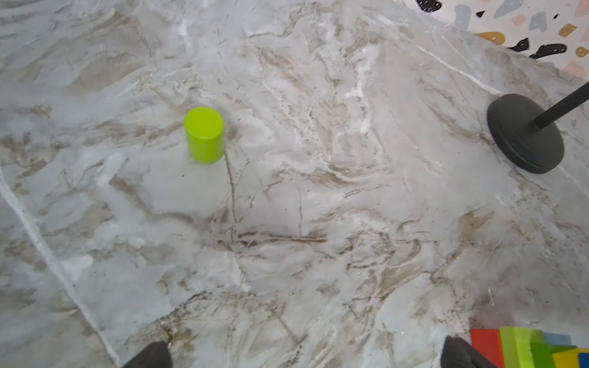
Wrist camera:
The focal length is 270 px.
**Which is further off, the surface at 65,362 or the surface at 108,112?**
As for the surface at 65,362 and the surface at 108,112, the farther away is the surface at 108,112.

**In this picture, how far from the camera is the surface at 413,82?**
Seen from the camera, the surface at 413,82 lies at a depth of 0.365 m.

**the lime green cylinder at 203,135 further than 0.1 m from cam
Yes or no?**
yes

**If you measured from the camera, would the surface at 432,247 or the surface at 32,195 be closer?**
Of the surface at 432,247 and the surface at 32,195, the lower depth value goes to the surface at 32,195.

